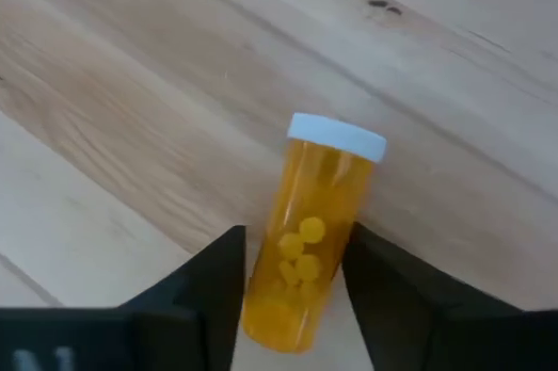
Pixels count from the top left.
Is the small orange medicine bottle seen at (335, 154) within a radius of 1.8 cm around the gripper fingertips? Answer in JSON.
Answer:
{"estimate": false}
